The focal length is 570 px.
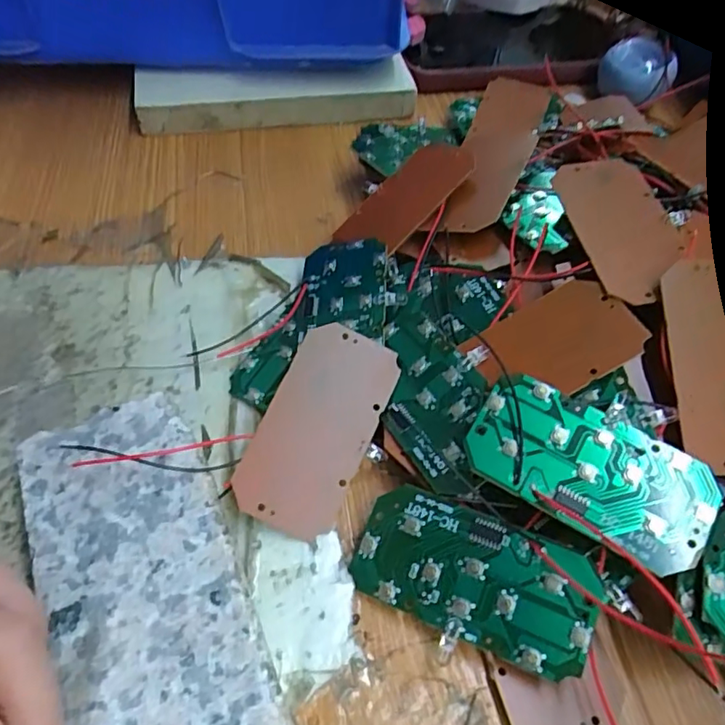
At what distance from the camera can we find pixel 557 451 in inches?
7.12

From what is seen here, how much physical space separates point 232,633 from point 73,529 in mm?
60

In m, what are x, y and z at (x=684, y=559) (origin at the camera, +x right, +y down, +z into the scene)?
(0.094, 0.057, 0.166)

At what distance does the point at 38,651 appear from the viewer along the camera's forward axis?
14.4 centimetres

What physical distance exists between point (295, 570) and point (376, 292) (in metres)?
0.113

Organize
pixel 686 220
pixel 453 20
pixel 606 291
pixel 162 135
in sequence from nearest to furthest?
pixel 606 291
pixel 686 220
pixel 162 135
pixel 453 20

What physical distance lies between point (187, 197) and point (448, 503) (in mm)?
210

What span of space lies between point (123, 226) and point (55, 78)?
11.6 centimetres

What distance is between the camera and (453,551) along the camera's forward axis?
0.184 metres

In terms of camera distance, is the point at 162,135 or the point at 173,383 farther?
the point at 162,135

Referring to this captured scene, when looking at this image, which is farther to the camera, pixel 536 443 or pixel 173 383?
pixel 173 383

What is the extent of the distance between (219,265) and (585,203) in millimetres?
162

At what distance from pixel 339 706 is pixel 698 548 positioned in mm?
115

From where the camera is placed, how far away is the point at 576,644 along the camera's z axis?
0.166 metres

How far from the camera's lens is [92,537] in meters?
0.176

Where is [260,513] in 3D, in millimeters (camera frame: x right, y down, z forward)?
(-34, 51, 193)

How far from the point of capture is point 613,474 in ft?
0.581

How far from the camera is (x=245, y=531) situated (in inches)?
7.67

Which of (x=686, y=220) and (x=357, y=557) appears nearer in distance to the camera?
(x=357, y=557)

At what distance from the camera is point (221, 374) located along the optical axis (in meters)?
0.232

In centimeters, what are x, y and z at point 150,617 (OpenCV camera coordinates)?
(-6.1, 7.4, 16.5)

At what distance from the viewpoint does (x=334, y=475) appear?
0.200m

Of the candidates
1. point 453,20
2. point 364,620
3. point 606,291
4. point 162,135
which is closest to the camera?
point 364,620
